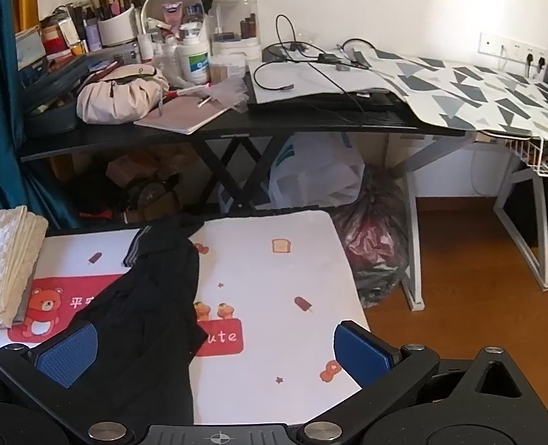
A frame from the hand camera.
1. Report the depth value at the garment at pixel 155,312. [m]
0.648 m
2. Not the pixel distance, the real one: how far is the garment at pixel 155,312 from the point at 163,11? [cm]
94.4 cm
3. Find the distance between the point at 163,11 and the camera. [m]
1.019 m
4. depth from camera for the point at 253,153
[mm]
1061 mm
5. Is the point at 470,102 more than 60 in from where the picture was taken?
no
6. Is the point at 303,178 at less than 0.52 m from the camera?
no
